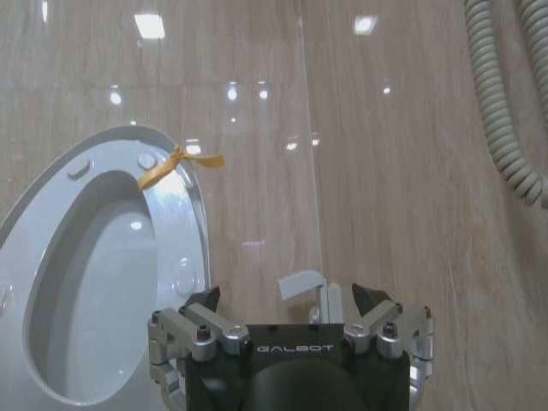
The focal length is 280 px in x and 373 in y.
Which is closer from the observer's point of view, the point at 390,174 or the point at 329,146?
the point at 390,174

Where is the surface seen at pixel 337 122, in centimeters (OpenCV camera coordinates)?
(14.1, -15.3, 63.7)

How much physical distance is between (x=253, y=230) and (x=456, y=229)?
2.024ft

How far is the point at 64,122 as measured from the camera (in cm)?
82.9

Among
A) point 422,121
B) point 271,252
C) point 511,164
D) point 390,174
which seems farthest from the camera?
point 271,252

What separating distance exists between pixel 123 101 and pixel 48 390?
66.3 centimetres

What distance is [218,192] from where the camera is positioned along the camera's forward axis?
846 millimetres

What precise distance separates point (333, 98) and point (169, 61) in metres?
0.56

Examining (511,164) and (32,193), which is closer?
(511,164)

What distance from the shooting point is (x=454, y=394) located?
0.923ft

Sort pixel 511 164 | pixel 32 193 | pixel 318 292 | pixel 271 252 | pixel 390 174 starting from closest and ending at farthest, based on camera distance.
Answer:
1. pixel 511 164
2. pixel 390 174
3. pixel 32 193
4. pixel 318 292
5. pixel 271 252

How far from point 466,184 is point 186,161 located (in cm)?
46.9

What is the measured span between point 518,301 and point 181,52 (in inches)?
38.08

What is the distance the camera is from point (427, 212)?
320mm

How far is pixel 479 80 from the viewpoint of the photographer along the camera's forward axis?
0.21 meters

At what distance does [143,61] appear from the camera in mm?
890

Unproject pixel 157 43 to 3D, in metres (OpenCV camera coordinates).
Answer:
(-0.394, -0.413, 0.904)

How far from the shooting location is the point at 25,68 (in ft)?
2.76

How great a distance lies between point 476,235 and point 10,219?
2.333 ft

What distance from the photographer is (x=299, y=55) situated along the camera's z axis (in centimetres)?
94.8

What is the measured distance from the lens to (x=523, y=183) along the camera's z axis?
19.8 centimetres

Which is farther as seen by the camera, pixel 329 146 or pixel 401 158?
pixel 329 146

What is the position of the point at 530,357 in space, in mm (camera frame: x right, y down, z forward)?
(189, 82, 203)
